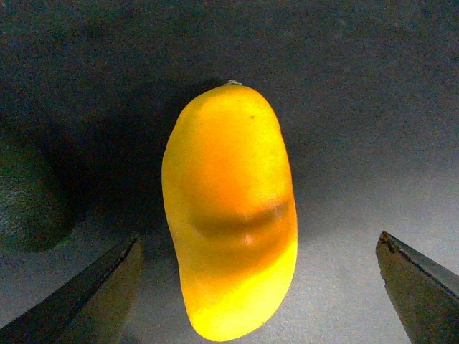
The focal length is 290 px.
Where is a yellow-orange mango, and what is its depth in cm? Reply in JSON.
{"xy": [229, 216], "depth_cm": 11.0}
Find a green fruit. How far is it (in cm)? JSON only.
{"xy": [25, 194], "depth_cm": 12.0}
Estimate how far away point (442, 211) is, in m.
0.17
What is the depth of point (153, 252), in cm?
15.7
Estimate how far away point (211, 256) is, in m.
0.11
